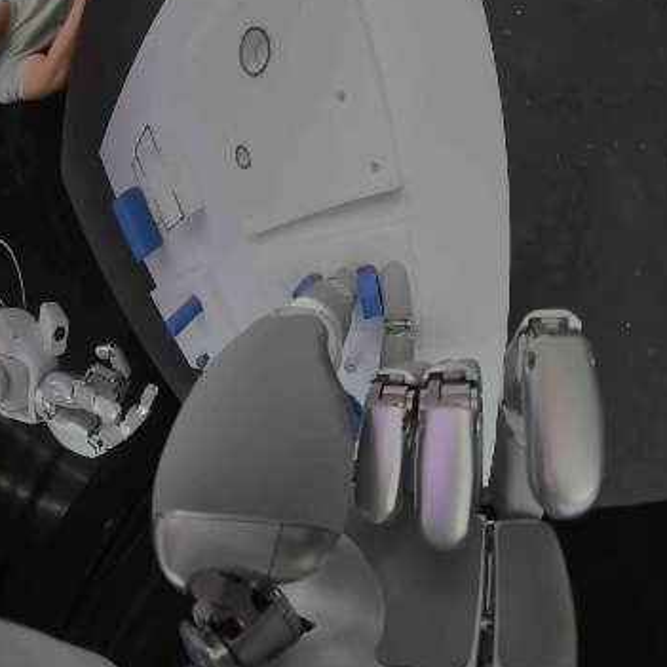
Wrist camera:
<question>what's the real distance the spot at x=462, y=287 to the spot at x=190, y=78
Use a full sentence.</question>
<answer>The distance separating the spot at x=462, y=287 and the spot at x=190, y=78 is roughly 197mm.</answer>
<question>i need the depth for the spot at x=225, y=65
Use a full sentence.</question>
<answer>Measured from the camera, the spot at x=225, y=65 is 111mm away.</answer>
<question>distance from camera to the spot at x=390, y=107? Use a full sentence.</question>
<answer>In camera coordinates, the spot at x=390, y=107 has a depth of 98mm.</answer>
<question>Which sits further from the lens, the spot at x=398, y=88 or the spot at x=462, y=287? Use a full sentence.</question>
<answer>Comparing how far the spot at x=462, y=287 and the spot at x=398, y=88 are from the camera, the farther is the spot at x=462, y=287.</answer>
